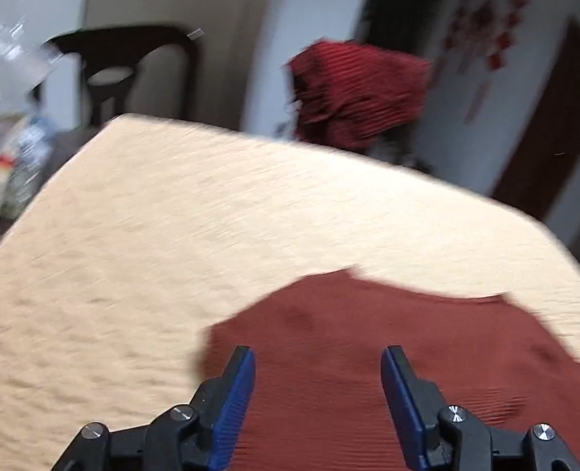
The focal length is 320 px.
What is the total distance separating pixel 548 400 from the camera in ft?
0.70

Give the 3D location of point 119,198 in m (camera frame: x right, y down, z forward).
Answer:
(-0.209, -0.049, 0.348)

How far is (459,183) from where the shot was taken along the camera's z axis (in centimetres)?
251.3

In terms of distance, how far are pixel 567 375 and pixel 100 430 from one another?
429 mm

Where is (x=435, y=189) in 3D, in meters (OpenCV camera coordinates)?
(0.279, -0.095, 0.568)

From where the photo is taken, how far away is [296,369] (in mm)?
220

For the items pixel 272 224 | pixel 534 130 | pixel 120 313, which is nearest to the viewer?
pixel 120 313

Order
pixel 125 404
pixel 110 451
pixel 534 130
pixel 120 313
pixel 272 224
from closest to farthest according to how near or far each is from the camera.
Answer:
pixel 110 451 → pixel 125 404 → pixel 120 313 → pixel 272 224 → pixel 534 130

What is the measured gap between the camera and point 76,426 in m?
0.15

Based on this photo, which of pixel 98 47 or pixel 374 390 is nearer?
pixel 374 390

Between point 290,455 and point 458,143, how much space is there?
2.94 meters

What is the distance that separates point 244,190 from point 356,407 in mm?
302

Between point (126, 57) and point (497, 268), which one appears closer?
point (497, 268)

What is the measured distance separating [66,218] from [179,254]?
157mm

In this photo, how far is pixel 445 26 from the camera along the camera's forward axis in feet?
8.29

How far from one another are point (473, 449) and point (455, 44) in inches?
136.26

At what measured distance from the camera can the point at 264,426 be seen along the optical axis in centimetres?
17.5

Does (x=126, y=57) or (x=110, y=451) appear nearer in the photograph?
(x=110, y=451)

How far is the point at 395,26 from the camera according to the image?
113.09 inches

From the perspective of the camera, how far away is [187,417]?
74 mm

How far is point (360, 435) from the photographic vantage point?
17.7 cm

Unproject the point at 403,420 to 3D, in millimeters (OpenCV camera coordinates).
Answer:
(33, 54, 78)

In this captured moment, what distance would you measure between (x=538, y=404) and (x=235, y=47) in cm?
113.7
